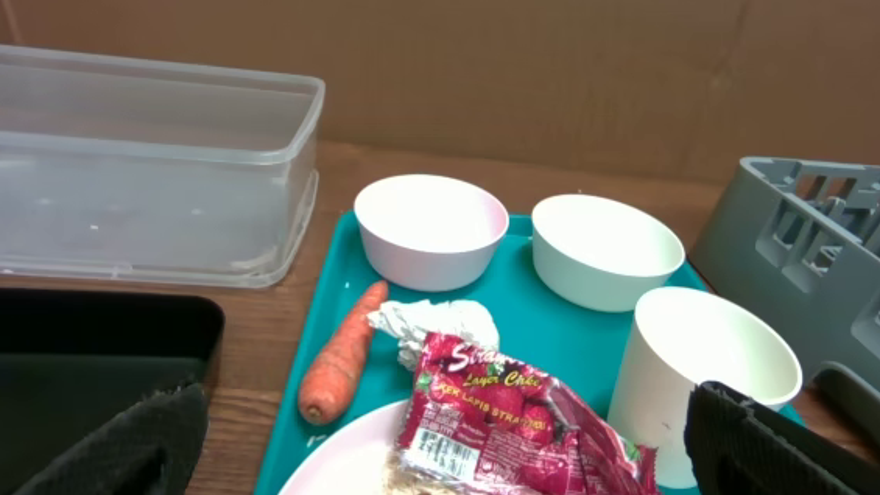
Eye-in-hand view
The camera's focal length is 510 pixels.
Question: Assuming the teal tray near (563, 337) stays put, should the white bowl near (435, 221) be carried down or up in the picture to reach it?
Options: down | up
Answer: down

Question: For the black tray near (61, 354) to reach the white bowl near (435, 221), which vertical direction in the image does it need to move?
Options: up | down
Answer: up

Question: If the black tray near (61, 354) were pushed to the white bowl near (435, 221), would it move closer to the viewer or farther from the viewer?
Options: farther | closer
Answer: farther

Question: So if the white bowl near (435, 221) were to go to where the carrot near (327, 391) is, what's that move in the camera's left/right, up/down and forward/back?
Options: 50 mm left / 87 mm down / 175 mm back | 50 mm left / 87 mm up / 175 mm back | 50 mm right / 87 mm down / 175 mm back | 50 mm right / 87 mm up / 175 mm back
Answer: 50 mm left / 87 mm down / 175 mm back

Question: The black tray near (61, 354) is fixed in place; which horizontal direction should the carrot be shifted to reach it?
Options: left | right
Answer: left

Question: Does the carrot have a width below 10 mm?
Options: Yes | No
Answer: No

Question: Locate the carrot first; is the teal tray near (563, 337) on its left or right side in the image?
Options: left | right
Answer: right

